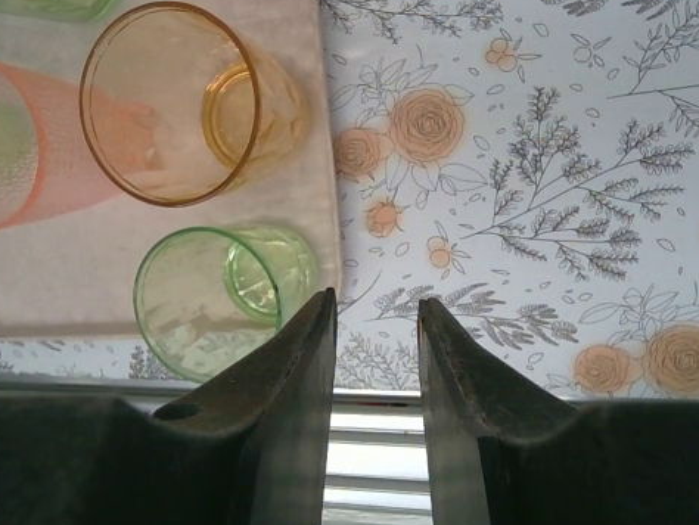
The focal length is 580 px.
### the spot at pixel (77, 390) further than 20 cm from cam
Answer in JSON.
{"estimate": true}

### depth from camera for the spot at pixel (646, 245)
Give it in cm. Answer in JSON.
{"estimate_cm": 29}

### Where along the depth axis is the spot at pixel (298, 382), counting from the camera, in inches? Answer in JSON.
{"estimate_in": 4}

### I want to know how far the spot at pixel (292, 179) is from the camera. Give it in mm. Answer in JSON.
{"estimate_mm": 325}

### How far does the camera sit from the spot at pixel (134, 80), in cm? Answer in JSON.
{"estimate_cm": 27}

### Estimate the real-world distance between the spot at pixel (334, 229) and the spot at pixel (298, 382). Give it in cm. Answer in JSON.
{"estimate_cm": 23}

